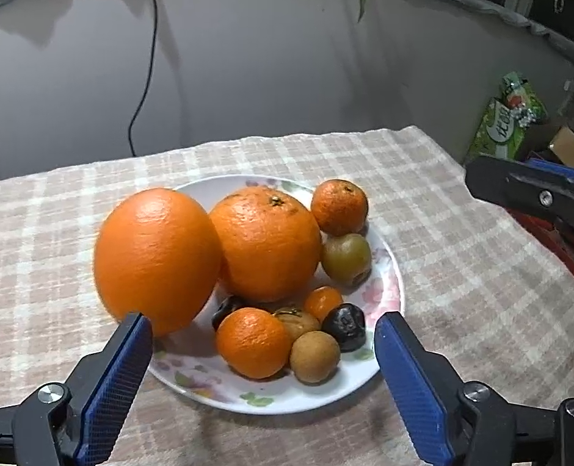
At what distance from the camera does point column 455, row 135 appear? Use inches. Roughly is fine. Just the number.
29

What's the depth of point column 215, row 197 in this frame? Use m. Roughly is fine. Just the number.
0.27

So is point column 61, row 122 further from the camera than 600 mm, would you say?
no

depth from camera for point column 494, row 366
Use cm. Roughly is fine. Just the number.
22

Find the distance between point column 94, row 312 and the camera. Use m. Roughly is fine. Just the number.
0.21

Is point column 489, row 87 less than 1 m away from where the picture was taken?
yes

